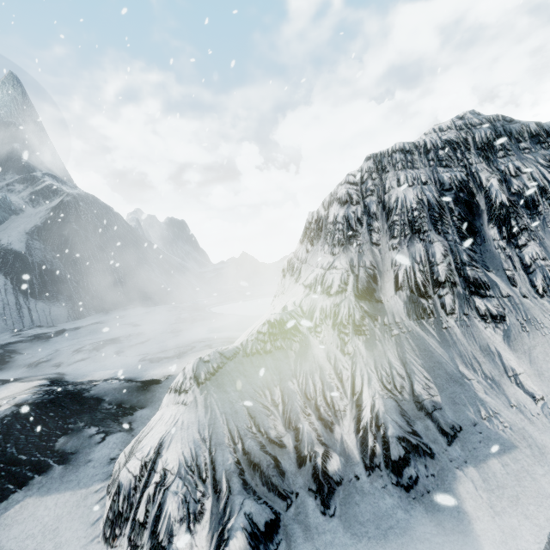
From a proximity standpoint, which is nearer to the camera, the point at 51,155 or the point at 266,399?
the point at 266,399

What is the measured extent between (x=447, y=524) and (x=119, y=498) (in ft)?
9.67

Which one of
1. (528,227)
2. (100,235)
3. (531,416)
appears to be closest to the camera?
(531,416)

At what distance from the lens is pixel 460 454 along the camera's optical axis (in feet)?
9.13

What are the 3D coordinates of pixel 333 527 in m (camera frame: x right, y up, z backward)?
(0.50, -2.16, -2.35)

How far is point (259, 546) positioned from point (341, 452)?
3.70 feet

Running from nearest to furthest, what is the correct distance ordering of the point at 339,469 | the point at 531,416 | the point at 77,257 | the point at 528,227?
1. the point at 339,469
2. the point at 531,416
3. the point at 528,227
4. the point at 77,257

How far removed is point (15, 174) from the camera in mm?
28953

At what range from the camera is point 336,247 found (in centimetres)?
552

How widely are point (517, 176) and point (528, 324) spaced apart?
312 centimetres

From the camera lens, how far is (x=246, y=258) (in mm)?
33750

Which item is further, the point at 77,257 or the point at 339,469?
the point at 77,257

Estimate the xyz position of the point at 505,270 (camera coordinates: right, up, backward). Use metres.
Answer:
(3.67, 0.08, -4.38)

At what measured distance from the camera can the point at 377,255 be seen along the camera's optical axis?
5152 millimetres

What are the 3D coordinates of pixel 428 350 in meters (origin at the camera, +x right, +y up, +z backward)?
(2.13, -1.05, -3.82)

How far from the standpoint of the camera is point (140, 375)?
21.9 feet

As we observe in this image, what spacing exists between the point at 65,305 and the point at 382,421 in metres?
20.5

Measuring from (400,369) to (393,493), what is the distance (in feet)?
4.63

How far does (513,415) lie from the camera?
9.97 ft

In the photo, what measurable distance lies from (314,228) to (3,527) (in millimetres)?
6350

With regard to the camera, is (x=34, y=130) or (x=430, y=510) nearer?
(x=430, y=510)

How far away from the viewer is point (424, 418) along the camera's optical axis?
3068 mm

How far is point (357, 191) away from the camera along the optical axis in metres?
6.14
